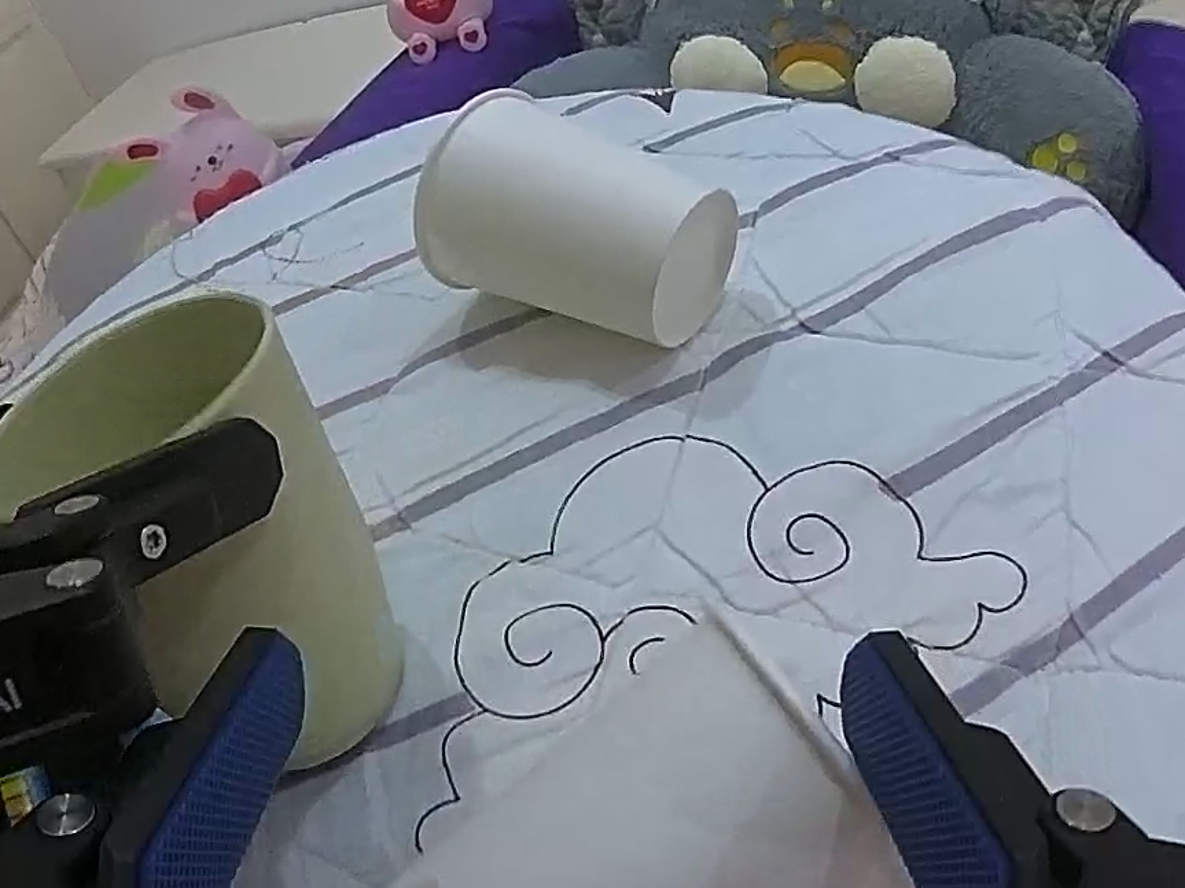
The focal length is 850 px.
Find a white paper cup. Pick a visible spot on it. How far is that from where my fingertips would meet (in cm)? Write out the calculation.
Where the fingertips would meet: at (575, 655), depth ≈ 12.9 cm
White paper cup: at (555, 216), depth ≈ 24.5 cm
Ahead = object depth - fingertip depth = 24.5 - 12.9 = 11.6 cm
Right of the fingertips ≈ -0.5 cm
Down from the fingertips ≈ -9.7 cm
Distance = sqrt(ahead^2 + right^2 + down^2) = sqrt(11.6^2 + (-0.5)^2 + (-9.7)^2) = 15.1 cm
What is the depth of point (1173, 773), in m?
0.141
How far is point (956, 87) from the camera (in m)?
0.651
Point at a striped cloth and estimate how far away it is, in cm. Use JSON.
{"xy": [952, 420], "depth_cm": 22.1}
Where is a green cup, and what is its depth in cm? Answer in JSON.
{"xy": [205, 358], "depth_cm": 18.0}
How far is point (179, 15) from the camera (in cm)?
145.6
